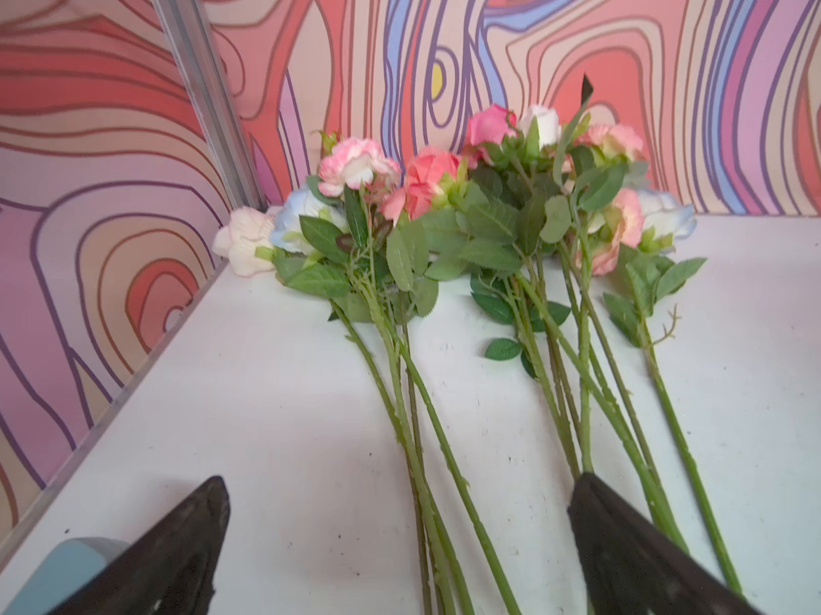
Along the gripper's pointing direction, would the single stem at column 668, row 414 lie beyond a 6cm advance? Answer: Yes.
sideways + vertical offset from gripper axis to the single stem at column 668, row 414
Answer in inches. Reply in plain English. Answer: Aligning the claw with the single stem at column 668, row 414 in gripper coordinates takes 7.3in to the right and 3.2in down.
